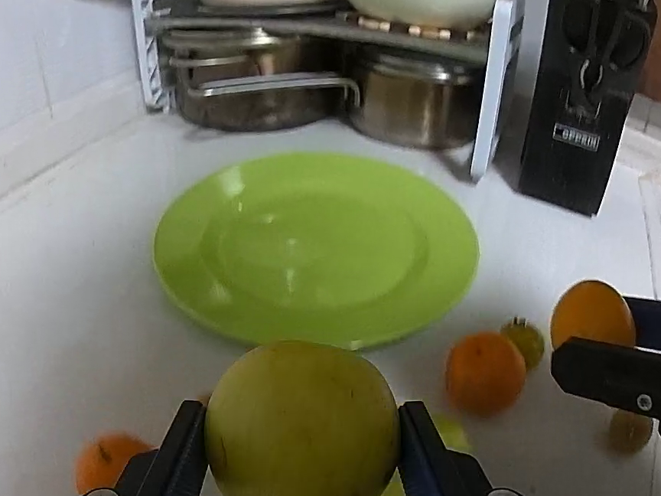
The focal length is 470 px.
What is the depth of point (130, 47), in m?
0.489
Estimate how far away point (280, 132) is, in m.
0.484
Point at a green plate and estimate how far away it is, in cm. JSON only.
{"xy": [317, 246], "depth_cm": 32.4}
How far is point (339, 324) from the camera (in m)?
0.258
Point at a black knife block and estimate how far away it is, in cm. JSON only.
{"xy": [594, 50], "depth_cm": 27.2}
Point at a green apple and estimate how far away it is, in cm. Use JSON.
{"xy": [300, 422], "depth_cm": 9.5}
